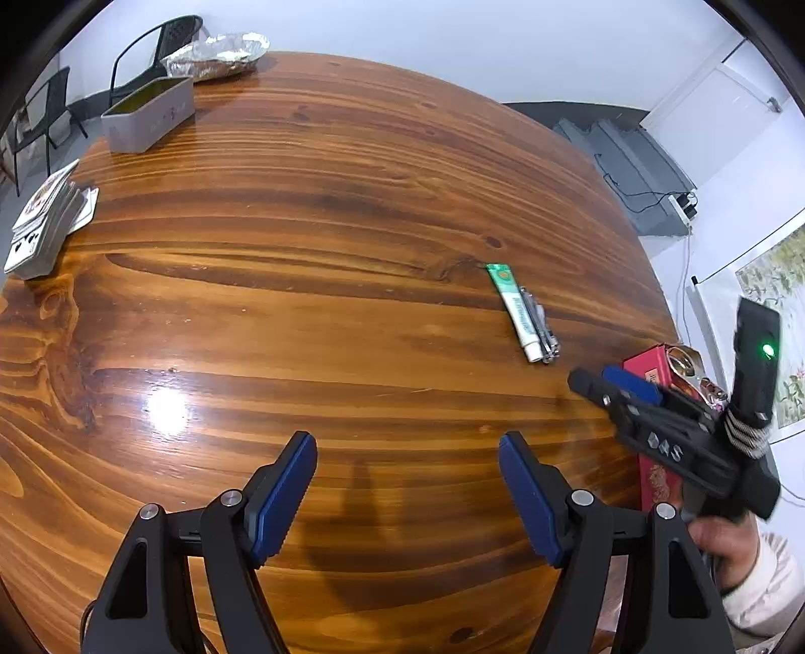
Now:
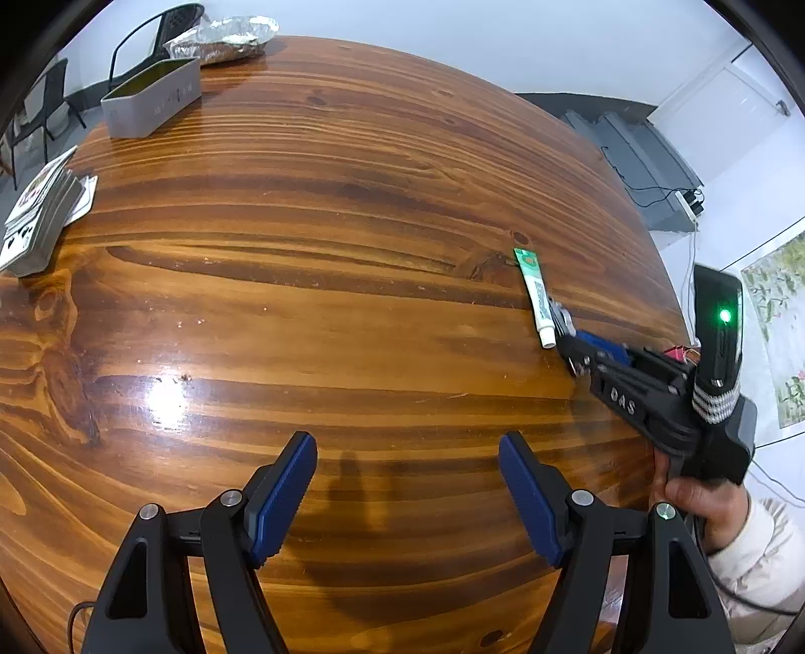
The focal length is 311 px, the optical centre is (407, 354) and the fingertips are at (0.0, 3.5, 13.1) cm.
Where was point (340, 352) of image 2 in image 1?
[309, 349]
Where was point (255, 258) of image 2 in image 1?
[237, 264]
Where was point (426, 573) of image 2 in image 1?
[395, 562]
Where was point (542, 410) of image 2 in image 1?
[509, 406]
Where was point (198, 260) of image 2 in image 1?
[187, 267]
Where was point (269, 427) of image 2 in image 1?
[242, 415]
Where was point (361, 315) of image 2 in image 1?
[330, 316]
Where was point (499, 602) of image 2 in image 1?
[470, 597]
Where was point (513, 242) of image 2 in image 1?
[486, 246]
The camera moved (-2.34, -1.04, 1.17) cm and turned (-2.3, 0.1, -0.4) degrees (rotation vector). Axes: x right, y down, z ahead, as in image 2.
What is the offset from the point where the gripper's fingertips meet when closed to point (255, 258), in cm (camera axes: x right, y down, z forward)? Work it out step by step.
Same point in image 1: (237, 264)
Lens distortion: too large to triangulate
Estimated depth ≈ 17.9 cm
Right of the camera ≈ -10.0 cm
Down from the camera ≈ -6.3 cm
Offset = (right, down, depth) - fingertips = (-10.0, -6.3, 17.9) - (0.0, 3.5, 13.1) = (-10.0, -9.8, 4.8) cm
If I closed now, would that point be between the fingertips? no
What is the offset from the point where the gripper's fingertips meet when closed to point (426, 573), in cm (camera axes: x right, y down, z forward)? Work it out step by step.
Same point in image 1: (395, 562)
Lens distortion: too large to triangulate
Estimated depth ≈ 15.2 cm
Right of the camera ≈ 1.1 cm
Down from the camera ≈ 13.1 cm
Offset = (right, down, depth) - fingertips = (1.1, 13.1, 15.2) - (0.0, 3.5, 13.1) = (1.1, 9.6, 2.1) cm
If I closed now, would that point be between the fingertips? no
